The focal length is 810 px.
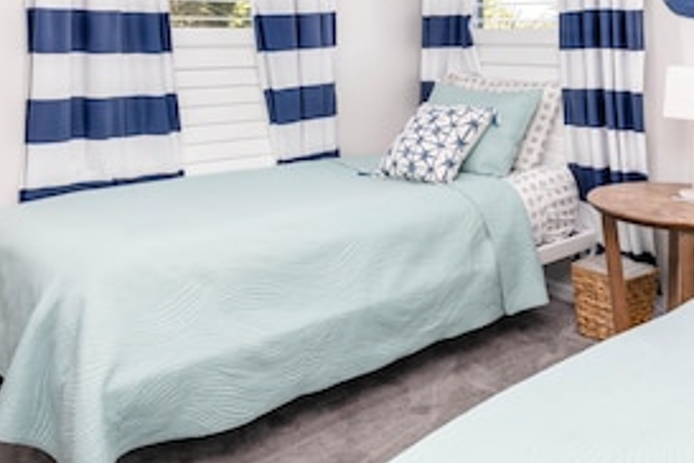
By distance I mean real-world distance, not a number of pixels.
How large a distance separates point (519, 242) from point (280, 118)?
46.2 inches

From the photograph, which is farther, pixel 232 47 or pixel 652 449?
pixel 232 47

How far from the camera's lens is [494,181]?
3009 millimetres

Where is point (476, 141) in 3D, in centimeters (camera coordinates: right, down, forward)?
(52, -36, 315)

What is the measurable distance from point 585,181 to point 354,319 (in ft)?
4.32

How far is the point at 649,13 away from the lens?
302 cm

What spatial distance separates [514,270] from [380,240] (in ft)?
2.05

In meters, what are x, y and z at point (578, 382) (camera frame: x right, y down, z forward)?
(0.40, 0.25, 1.37)

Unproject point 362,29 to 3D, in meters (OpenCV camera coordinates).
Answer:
(0.08, -0.96, 3.75)

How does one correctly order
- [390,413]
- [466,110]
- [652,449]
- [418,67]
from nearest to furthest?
[652,449] → [390,413] → [466,110] → [418,67]

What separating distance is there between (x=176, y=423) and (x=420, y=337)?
0.86m

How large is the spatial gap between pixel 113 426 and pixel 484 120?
5.89ft

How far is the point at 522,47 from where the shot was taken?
354cm

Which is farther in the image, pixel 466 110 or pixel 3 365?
pixel 466 110

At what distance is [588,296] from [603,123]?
692mm

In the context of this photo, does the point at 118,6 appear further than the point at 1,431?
Yes

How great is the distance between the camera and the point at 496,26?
3.64 meters

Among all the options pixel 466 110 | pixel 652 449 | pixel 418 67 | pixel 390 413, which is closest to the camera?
pixel 652 449

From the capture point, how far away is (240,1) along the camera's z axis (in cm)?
334

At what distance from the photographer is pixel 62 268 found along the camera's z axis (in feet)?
7.11

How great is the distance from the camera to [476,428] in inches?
49.0

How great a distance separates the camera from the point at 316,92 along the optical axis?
11.6 ft

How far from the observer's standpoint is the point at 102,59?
9.73 ft
